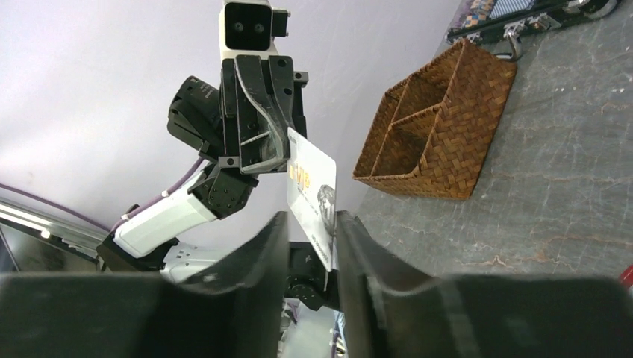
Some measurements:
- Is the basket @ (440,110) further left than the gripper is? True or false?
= false
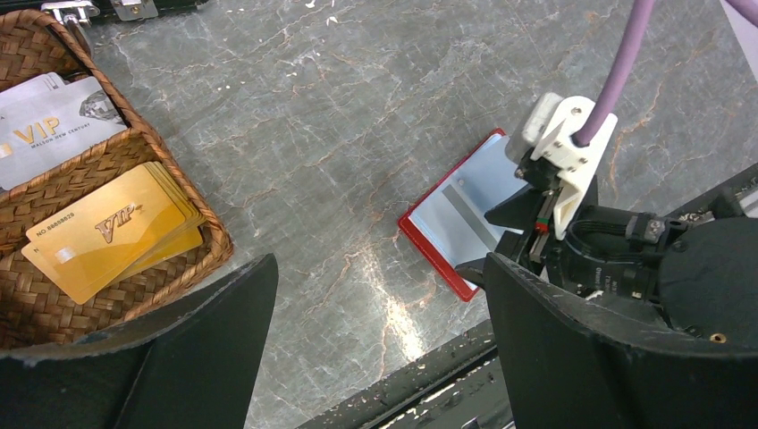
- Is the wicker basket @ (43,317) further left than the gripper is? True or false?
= true
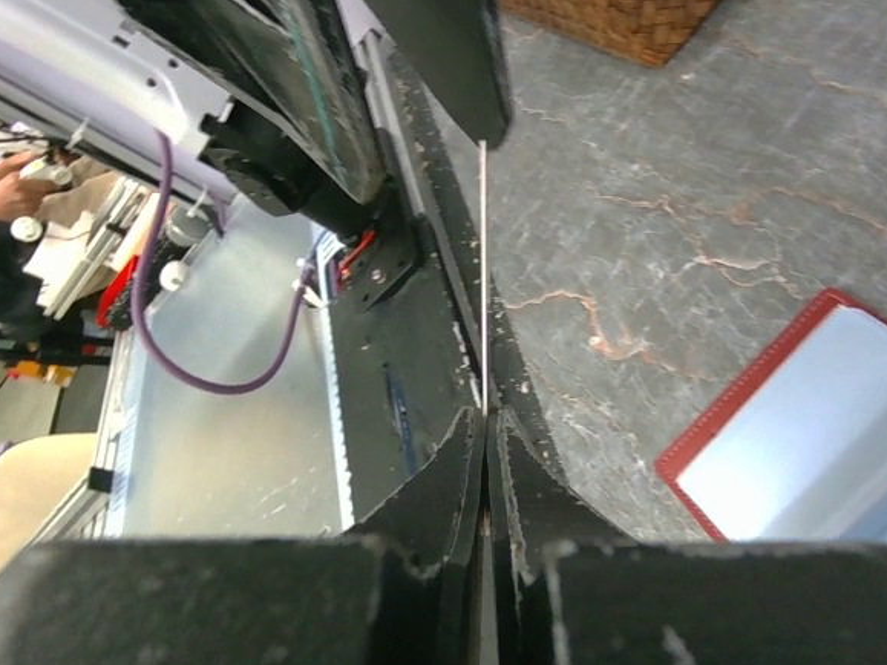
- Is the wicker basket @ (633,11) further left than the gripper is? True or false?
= false
